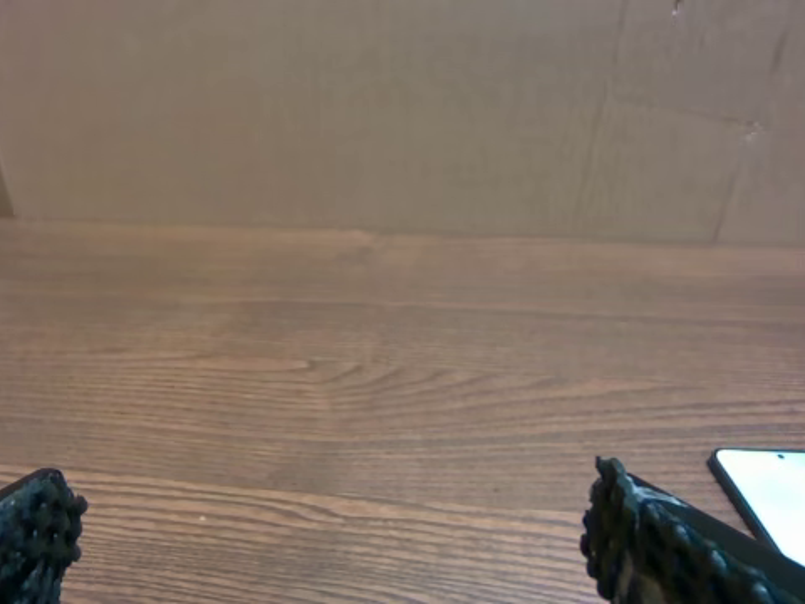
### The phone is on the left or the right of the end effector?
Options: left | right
right

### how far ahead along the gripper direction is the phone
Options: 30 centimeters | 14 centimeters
14 centimeters

